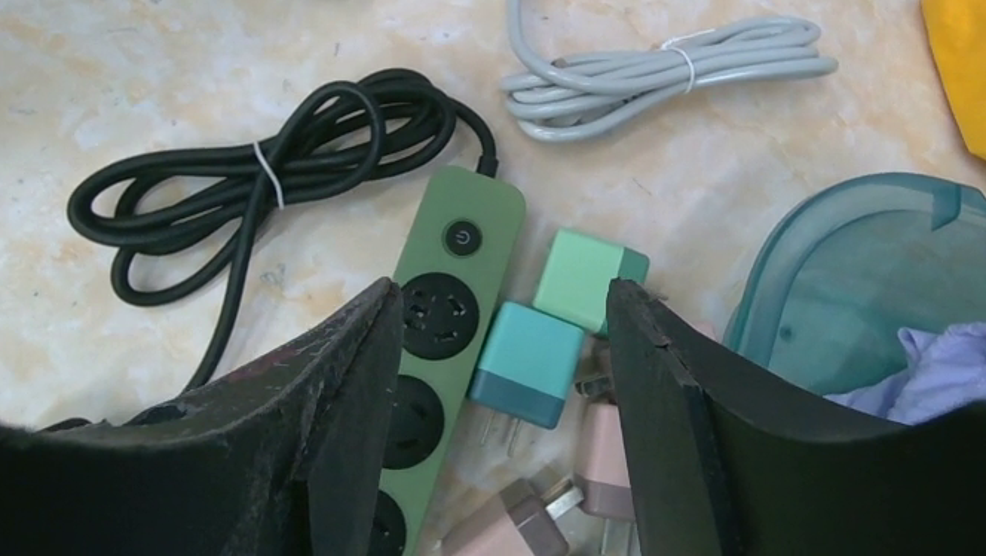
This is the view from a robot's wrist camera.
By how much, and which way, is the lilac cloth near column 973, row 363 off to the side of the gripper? Right by 0.198 meters
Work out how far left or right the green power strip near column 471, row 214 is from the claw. Left by 0.020 meters
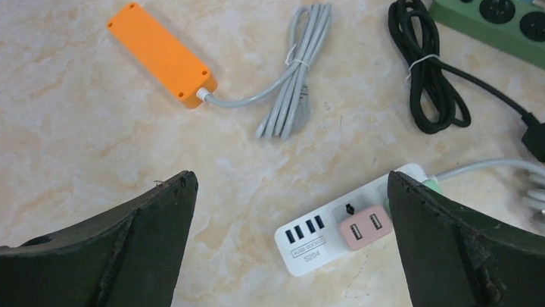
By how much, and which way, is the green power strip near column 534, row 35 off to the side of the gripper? Right by 0.257 meters
